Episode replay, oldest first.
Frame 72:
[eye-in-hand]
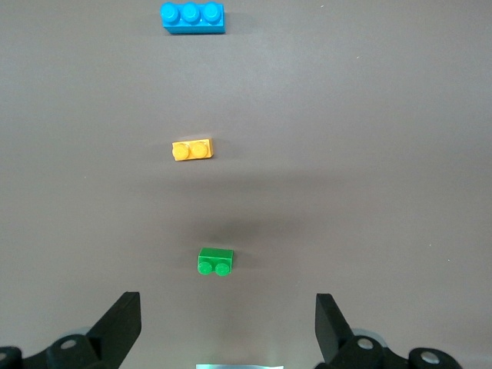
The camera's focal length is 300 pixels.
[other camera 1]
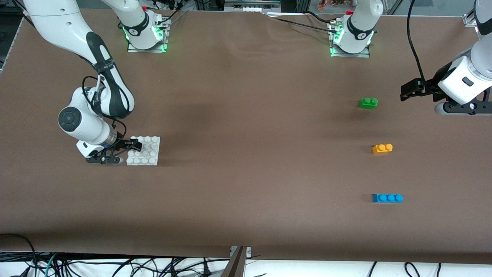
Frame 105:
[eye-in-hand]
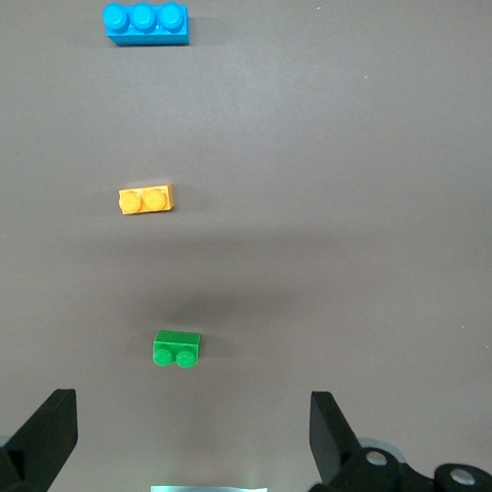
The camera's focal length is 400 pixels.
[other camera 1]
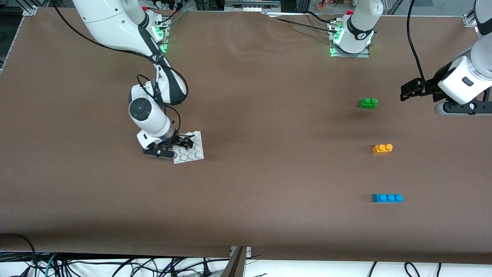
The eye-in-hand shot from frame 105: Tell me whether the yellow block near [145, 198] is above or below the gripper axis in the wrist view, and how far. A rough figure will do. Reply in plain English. Just 10 cm up.
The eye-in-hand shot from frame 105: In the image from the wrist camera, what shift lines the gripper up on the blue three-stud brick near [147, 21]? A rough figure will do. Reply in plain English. Roughly 7 cm to the left and 29 cm up.
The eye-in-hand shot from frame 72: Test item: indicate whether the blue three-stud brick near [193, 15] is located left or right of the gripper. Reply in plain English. Left, no doubt.
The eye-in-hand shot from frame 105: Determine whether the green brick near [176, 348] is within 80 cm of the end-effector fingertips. Yes.
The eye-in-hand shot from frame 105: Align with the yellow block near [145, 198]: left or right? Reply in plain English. Going by the photo, left.
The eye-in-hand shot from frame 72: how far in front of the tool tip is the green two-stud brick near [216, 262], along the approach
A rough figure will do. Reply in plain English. 38 cm in the pointing direction.
